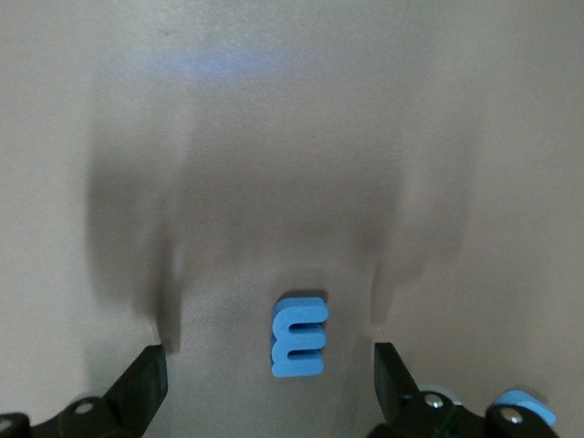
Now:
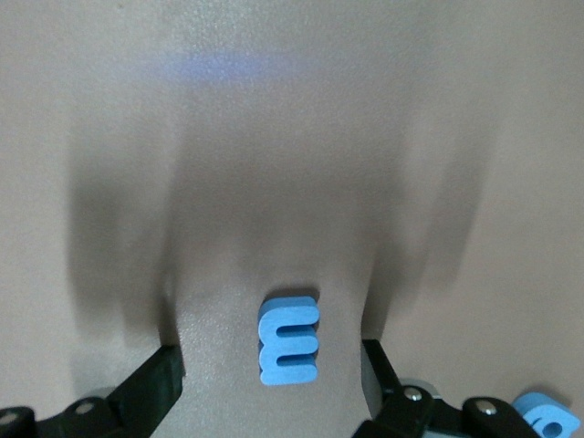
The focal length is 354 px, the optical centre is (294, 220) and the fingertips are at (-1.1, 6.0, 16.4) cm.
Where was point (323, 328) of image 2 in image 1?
[330, 325]
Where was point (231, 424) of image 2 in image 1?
[241, 412]
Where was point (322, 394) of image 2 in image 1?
[326, 386]
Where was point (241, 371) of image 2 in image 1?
[253, 363]
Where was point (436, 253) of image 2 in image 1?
[432, 251]
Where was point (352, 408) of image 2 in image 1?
[353, 400]
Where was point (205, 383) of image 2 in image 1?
[219, 373]
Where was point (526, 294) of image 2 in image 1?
[511, 294]
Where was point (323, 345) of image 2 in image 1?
[329, 341]
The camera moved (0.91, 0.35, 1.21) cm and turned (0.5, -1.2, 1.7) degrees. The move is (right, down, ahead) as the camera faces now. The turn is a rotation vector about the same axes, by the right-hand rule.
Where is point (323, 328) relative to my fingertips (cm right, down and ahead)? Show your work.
Same point in image 1: (330, 325)
Lens distortion: small
Without the rotation = (330, 325) rotated by (-0.5, 1.2, -1.7) degrees = (341, 327)
Parallax in x = 341 - 323 = 18 px
Pixels from centre = 341 - 294 = 47 px
Depth = (focal length * move right - pixels from centre * move ahead) / parallax = (354 * 0.91 - 47 * 1.21) / 18 = (322.14 - 56.87) / 18 = 265.27 / 18 = 14.7 cm
Right of the camera = (x - centre x) * depth / focal length = (323 - 294) * 14.7 / 354 = 1.2 cm
Down from the camera = (y - centre y) * depth / focal length = (328 - 220) * 14.7 / 354 = 4.5 cm
From the fingertips = (right, down, depth) - fingertips = (1.2, 4.5, 14.7) - (-1.1, 6.0, 16.4) = (2.3, -1.5, -1.7) cm
Between the fingers? maybe
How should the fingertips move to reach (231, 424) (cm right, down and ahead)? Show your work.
Same point in image 1: (241, 412)
Lens distortion: small
Without the rotation = (241, 412) rotated by (-0.5, 1.2, -1.7) degrees = (254, 417)
Parallax in x = 254 - 231 = 23 px
Pixels from centre = 254 - 294 = -40 px
Depth = (focal length * move right - pixels from centre * move ahead) / parallax = (354 * 0.91 - (-40) * 1.21) / 23 = (322.14 - (-48.4)) / 23 = 370.54 / 23 = 16.1 cm
Right of the camera = (x - centre x) * depth / focal length = (231 - 294) * 16.1 / 354 = -2.9 cm
Down from the camera = (y - centre y) * depth / focal length = (424 - 220) * 16.1 / 354 = 9.3 cm
From the fingertips = (right, down, depth) - fingertips = (-2.9, 9.3, 16.1) - (-1.1, 6.0, 16.4) = (-1.8, 3.3, -0.3) cm
Between the fingers? no
